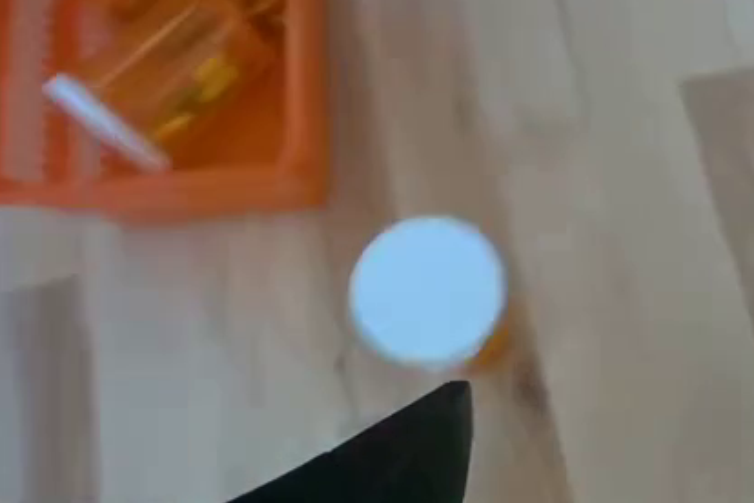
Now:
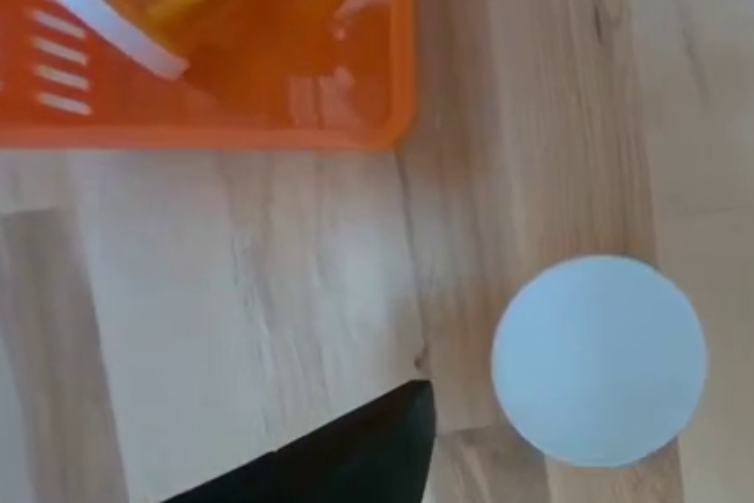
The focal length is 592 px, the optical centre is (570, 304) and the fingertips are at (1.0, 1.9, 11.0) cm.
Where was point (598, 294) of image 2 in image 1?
[426, 246]
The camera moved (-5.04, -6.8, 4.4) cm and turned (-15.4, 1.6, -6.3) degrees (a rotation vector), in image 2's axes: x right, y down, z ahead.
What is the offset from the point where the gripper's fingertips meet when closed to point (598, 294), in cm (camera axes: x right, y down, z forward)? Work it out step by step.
In image 1: (426, 246)
Lens distortion: small
Corrected for the turn = (426, 246) rotated by (15.4, -1.6, 6.3) degrees = (415, 58)
Disparity in y = 58 − 294 = -236 px
Pixels from centre = 58 − 304 = -246 px
Depth = (focal length × move down − pixels from centre × move ahead) ÷ disparity = (592 × (-6.8) − (-246) × 4.4) ÷ (-236) = (-4025.6 − (-1082.4)) ÷ (-236) = -2943.2 ÷ (-236) = 12.5 cm
Right of the camera = (x − centre x) × depth ÷ focal length = (598 − 570) × 12.5 ÷ 592 = 0.6 cm
Down from the camera = (y − centre y) × depth ÷ focal length = (294 − 304) × 12.5 ÷ 592 = -0.2 cm
From the fingertips = (right, down, depth) − fingertips = (0.6, -0.2, 12.5) − (1.0, 1.9, 11.0) = (-0.4, -2.1, 1.5) cm
If I closed now, would that point be between the fingertips? no
